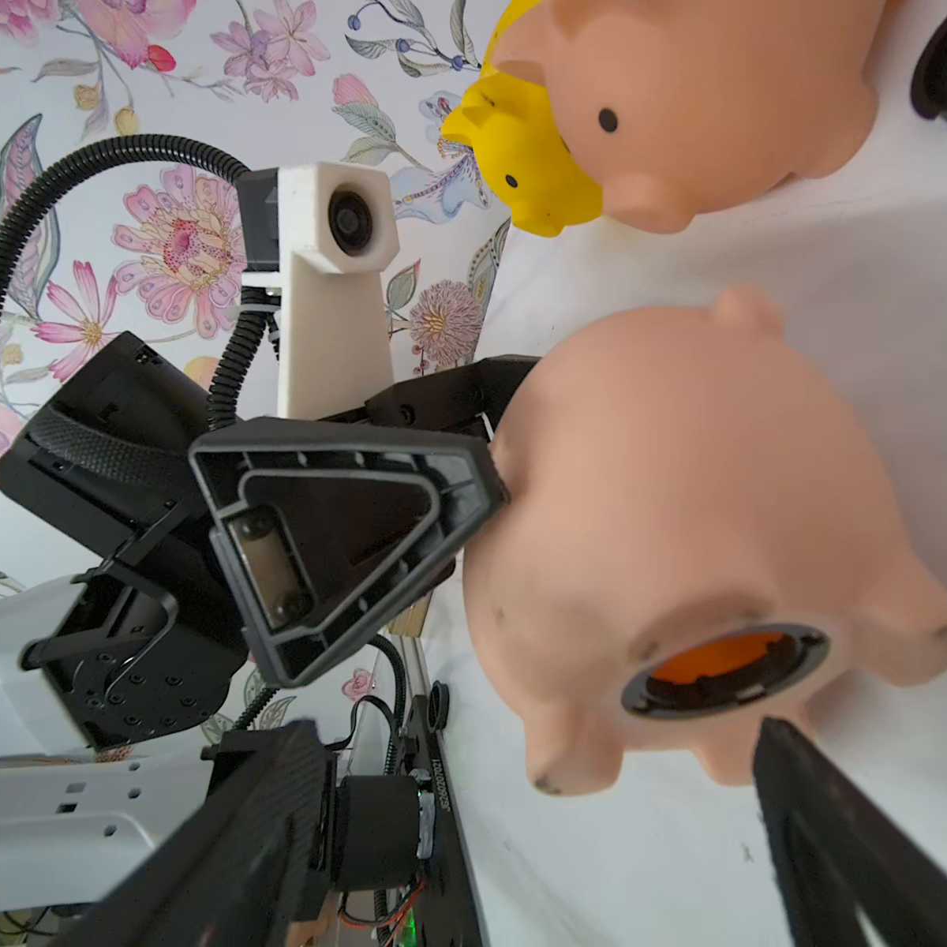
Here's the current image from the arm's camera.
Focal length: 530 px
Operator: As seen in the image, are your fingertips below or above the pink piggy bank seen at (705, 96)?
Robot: below
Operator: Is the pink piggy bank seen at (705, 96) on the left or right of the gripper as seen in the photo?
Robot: right
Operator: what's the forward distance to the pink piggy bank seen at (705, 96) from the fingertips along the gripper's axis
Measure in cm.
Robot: 10.8 centimeters
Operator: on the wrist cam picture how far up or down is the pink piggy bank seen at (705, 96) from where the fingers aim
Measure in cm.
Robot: up 10.5 centimeters
